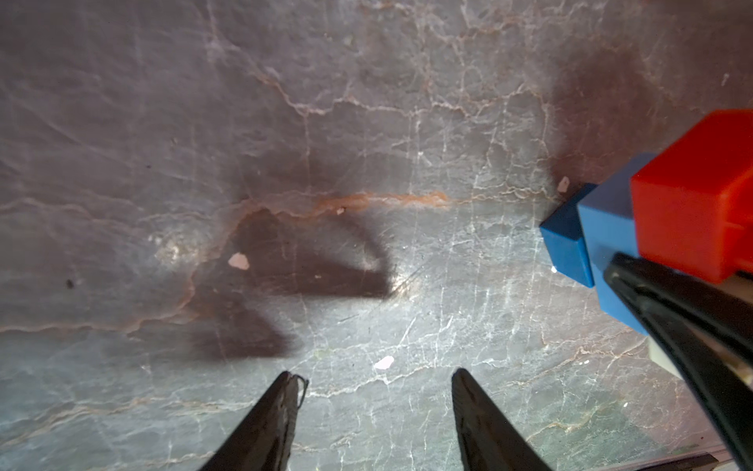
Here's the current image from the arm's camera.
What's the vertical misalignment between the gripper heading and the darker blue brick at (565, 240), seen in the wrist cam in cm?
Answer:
Up by 3.3 cm
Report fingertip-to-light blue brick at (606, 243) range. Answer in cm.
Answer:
Roughly 10.0 cm
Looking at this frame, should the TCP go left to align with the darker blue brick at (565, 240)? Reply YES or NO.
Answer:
NO
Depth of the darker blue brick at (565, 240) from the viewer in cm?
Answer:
Roughly 11.7 cm
